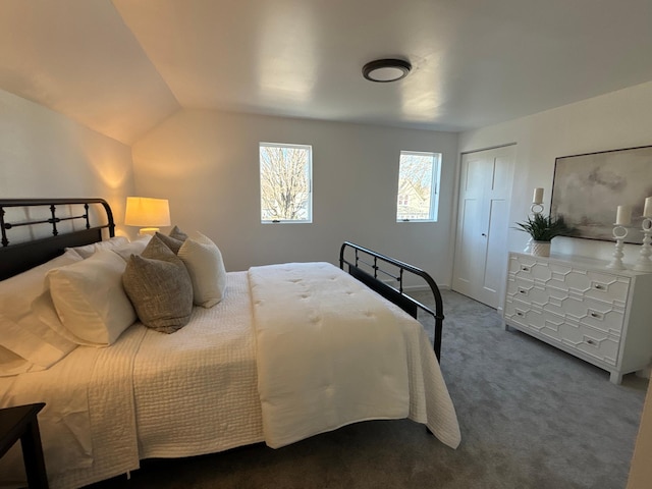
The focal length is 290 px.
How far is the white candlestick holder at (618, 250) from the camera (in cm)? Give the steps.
Opposite edges: (621, 225), (615, 269)
True size ≈ 36.6 cm
Size in pixels = √((621 − 615)² + (269 − 225)²) = 44 px
Distance = focal length × true size / size in pixels = 290 × 36.6 / 44 = 241.2 cm
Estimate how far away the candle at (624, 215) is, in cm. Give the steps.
Opposite edges: (623, 205), (623, 226)
True size ≈ 16.7 cm
Size in pixels = 226 − 205 = 21 px
Distance = focal length × true size / size in pixels = 290 × 16.7 / 21 = 230.6 cm
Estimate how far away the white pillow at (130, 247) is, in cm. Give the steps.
Opposite edges: (115, 252), (152, 235)
True size ≈ 29.0 cm
Size in pixels = √((152 − 115)² + (252 − 235)²) = 41 px
Distance = focal length × true size / size in pixels = 290 × 29.0 / 41 = 205.1 cm
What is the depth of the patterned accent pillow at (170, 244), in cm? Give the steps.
Opposite edges: (153, 235), (180, 248)
True size ≈ 20.0 cm
Size in pixels = √((180 − 153)² + (248 − 235)²) = 30 px
Distance = focal length × true size / size in pixels = 290 × 20.0 / 30 = 193.3 cm
